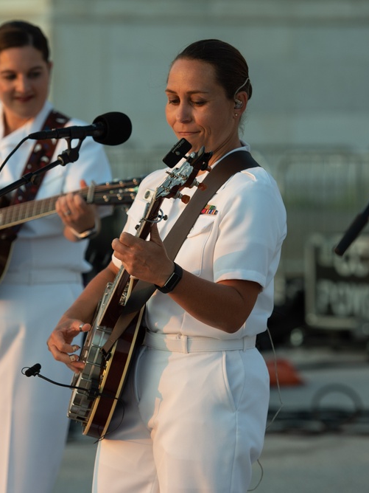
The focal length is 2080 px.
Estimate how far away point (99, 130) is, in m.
6.42
